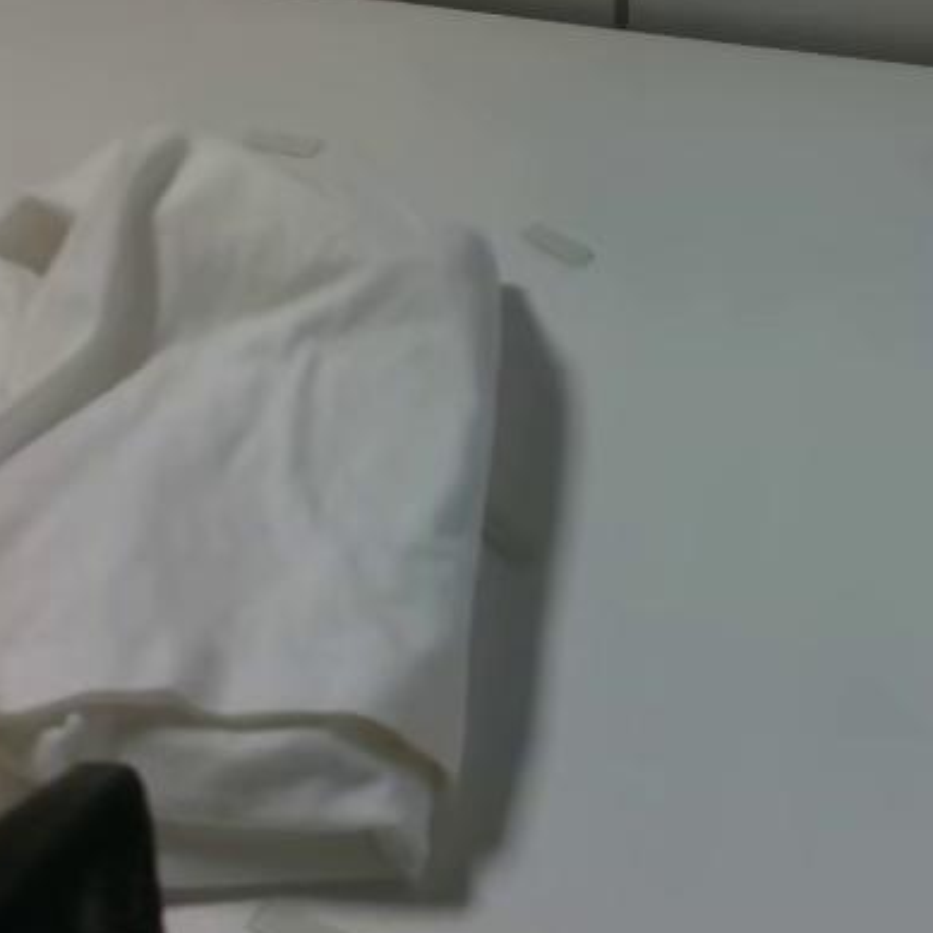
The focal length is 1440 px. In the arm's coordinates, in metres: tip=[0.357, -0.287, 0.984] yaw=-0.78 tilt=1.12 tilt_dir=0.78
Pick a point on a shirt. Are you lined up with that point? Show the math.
Shirt: pixel (212, 461)
Going straight down, the gripper lands: below the image
Offset right in the image ≈ -0.120 m
Offset up in the image ≈ 0.211 m
Image right, in the arm's axes = (cos(yaw), sin(yaw)) = (cos(-0.78), sin(-0.78)) = (0.711, -0.703)
Image up, in the arm's axes = (-sin(yaw), cos(yaw)) = (0.703, 0.711)
Move = offset right × image right + offset up × image up = -0.120 × (0.711, -0.703) + 0.211 × (0.703, 0.711) = (0.063, 0.234) m
Goal = tip + move = (0.357, -0.287) + (0.063, 0.234) = (0.420, -0.053) m
Distance to move = √(0.063² + 0.234²) = 0.242 m
Lined up (within 0.02 m)? 0.242 ≥ 0.02, so no
